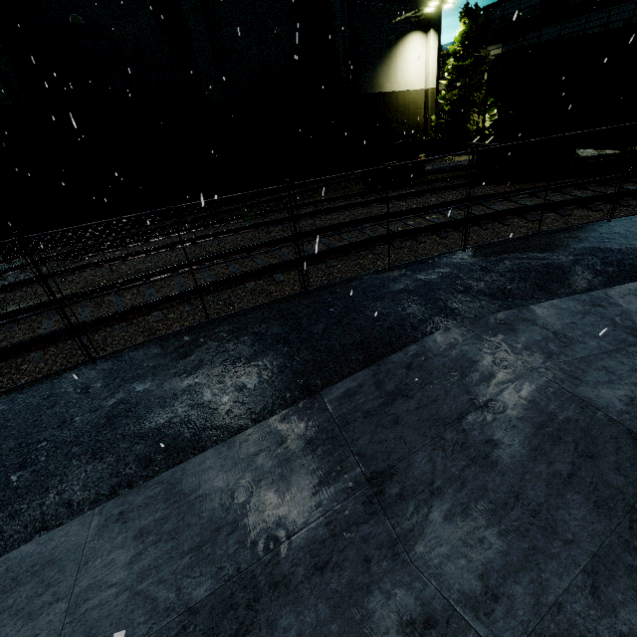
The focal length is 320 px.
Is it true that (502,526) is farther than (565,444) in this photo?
No

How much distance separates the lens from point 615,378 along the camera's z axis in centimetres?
334

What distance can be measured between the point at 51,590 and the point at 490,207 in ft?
39.1

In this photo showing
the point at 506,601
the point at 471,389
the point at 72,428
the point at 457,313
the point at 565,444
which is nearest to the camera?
the point at 506,601

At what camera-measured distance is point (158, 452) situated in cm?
358

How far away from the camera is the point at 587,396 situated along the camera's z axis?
3.19 metres

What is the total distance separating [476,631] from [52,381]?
6.08 metres

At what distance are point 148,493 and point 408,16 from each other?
33.0m

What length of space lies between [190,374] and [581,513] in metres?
4.51

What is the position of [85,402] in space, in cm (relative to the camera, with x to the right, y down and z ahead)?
(-327, 118, 446)

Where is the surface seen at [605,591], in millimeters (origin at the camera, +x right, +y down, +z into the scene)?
(1734, 1650, 1924)

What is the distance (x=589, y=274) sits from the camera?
607cm

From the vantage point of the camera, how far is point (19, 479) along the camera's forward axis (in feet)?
11.4

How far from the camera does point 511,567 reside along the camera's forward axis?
82.1 inches

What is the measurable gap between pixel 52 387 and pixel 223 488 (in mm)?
3840

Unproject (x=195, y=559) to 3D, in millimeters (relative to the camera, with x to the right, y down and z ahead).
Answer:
(-919, 1804, 2381)

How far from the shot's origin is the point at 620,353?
3.64 meters

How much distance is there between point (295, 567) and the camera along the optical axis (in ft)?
7.38

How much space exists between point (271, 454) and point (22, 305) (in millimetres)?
9172

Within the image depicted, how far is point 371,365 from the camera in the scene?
13.3 feet

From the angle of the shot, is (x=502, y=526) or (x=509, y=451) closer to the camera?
(x=502, y=526)

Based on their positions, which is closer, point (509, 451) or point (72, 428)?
point (509, 451)

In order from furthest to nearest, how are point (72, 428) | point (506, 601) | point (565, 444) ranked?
point (72, 428)
point (565, 444)
point (506, 601)
